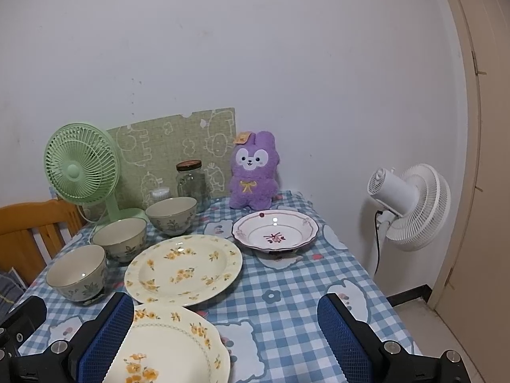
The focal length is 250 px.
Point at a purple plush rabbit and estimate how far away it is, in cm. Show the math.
Pixel: (254, 159)
Endpoints: (231, 169), (275, 171)
Size in the image = sqrt((275 - 231)^2 + (171 - 169)^2) = 44 px
Real size ≈ 12.0 cm
Distance from the camera = focal length * real size / size in the image = 250 * 12.0 / 44 = 68.2 cm
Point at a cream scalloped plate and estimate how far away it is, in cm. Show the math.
Pixel: (188, 269)
Endpoints: (125, 283), (242, 259)
Size in the image = sqrt((242 - 125)^2 + (283 - 259)^2) = 119 px
Real size ≈ 20.2 cm
Distance from the camera = focal length * real size / size in the image = 250 * 20.2 / 119 = 42.4 cm
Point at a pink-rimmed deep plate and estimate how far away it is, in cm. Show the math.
Pixel: (270, 229)
Endpoints: (232, 232), (318, 229)
Size in the image = sqrt((318 - 232)^2 + (232 - 229)^2) = 86 px
Real size ≈ 17.3 cm
Distance from the camera = focal length * real size / size in the image = 250 * 17.3 / 86 = 50.3 cm
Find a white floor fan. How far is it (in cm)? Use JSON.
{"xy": [416, 199], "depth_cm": 56.6}
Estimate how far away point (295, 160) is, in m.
0.731
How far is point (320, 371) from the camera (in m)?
0.232
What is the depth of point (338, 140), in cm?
70.2
